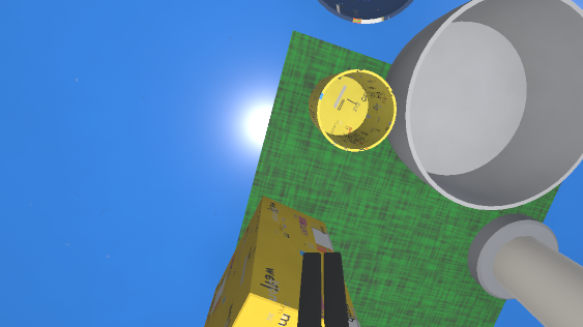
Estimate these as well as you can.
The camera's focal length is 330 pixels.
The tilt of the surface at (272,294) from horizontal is 90 degrees.
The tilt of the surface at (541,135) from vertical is 5 degrees.
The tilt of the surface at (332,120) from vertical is 90 degrees.
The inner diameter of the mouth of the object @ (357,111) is 0.051 m.
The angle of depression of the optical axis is 77 degrees.
